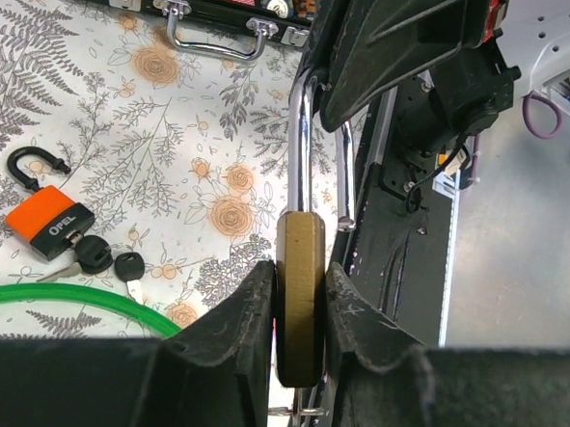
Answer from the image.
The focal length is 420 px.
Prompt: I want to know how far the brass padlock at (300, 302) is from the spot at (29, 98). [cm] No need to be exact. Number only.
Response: 35

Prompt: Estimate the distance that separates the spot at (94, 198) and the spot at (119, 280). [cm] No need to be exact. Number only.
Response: 7

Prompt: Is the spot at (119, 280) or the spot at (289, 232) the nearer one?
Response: spot at (289, 232)

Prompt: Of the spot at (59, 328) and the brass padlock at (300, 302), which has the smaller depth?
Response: brass padlock at (300, 302)

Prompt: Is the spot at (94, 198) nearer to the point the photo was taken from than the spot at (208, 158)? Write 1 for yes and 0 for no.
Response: 1

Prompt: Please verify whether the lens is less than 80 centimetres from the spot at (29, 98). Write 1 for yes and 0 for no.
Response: 1

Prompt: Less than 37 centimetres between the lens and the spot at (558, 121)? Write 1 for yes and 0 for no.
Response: 0

